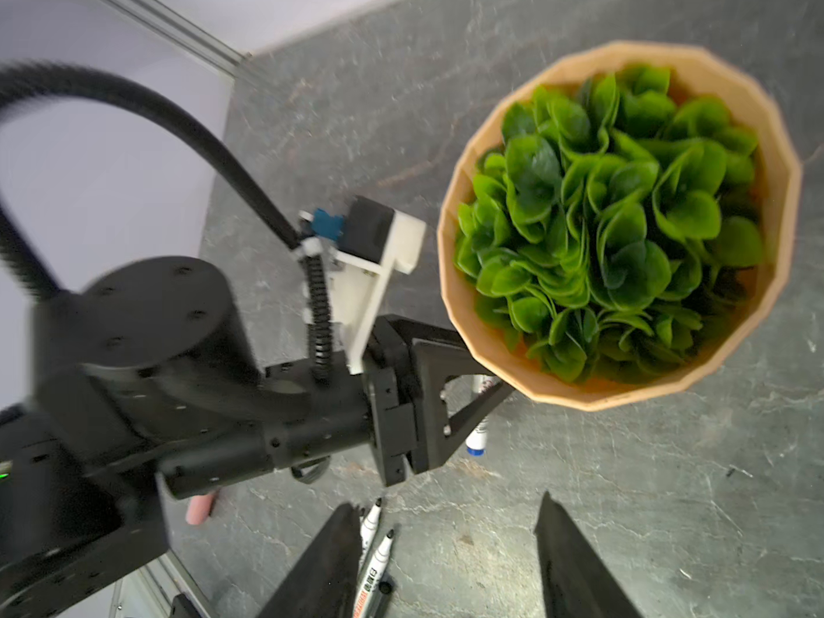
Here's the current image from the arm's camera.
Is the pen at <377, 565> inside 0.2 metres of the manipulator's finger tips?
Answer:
Nope
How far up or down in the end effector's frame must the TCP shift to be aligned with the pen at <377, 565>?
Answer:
Down 0.249 metres
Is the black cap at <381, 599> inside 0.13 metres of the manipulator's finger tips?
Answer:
Nope
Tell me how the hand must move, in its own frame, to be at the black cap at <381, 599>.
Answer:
Left 0.054 metres; down 0.269 metres; forward 0.127 metres
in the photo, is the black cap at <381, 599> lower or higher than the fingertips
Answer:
Lower
